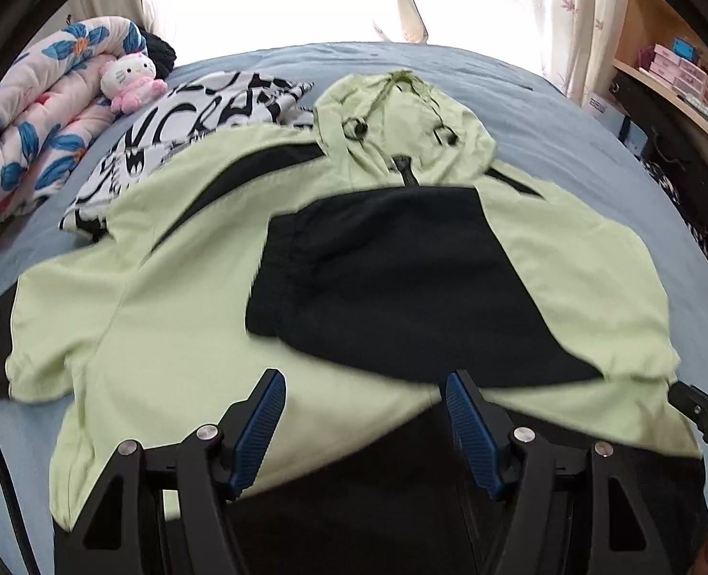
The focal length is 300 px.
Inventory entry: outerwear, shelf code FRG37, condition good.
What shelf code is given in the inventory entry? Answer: The shelf code is FRG37.
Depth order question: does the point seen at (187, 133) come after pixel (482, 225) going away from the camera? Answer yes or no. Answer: Yes
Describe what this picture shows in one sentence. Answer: A light green and black hooded jacket lies on a bed with a blue-grey cover, one sleeve folded across its front, with two black gripper arms with blue pads in the foreground and a pink plush toy near some bedding in the background.
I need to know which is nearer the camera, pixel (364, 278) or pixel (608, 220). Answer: Pixel (364, 278), by the look of it.
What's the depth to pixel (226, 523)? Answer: Roughly 4.0 centimetres from the viewpoint.
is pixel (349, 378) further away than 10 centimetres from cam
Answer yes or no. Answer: Yes
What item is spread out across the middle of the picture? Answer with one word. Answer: Jacket
